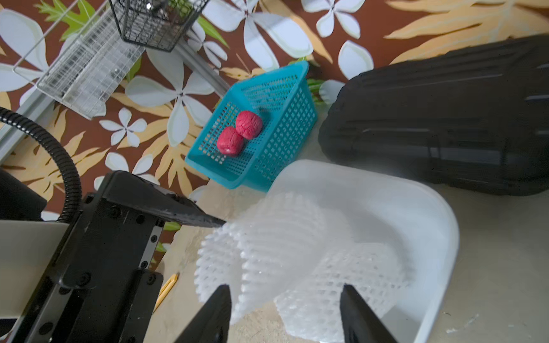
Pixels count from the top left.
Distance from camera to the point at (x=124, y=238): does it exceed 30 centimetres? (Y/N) N
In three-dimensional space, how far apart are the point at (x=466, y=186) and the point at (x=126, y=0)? Close to 39.6 centimetres.
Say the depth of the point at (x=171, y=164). About 68.3 centimetres.
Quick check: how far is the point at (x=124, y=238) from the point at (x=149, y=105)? Around 57.2 centimetres.
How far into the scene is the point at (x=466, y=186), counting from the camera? Estimated at 20.7 centimetres.
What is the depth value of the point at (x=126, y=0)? About 23.6 centimetres from the camera.
